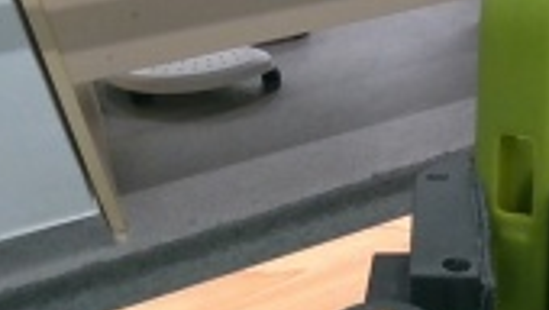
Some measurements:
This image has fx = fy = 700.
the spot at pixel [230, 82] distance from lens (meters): 1.9
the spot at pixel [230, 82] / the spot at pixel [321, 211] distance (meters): 0.5
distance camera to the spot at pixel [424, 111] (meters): 1.7
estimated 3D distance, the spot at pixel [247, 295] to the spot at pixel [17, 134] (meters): 1.0
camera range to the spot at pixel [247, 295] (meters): 0.4
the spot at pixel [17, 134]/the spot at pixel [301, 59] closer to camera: spot at pixel [17, 134]
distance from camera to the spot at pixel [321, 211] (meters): 1.4
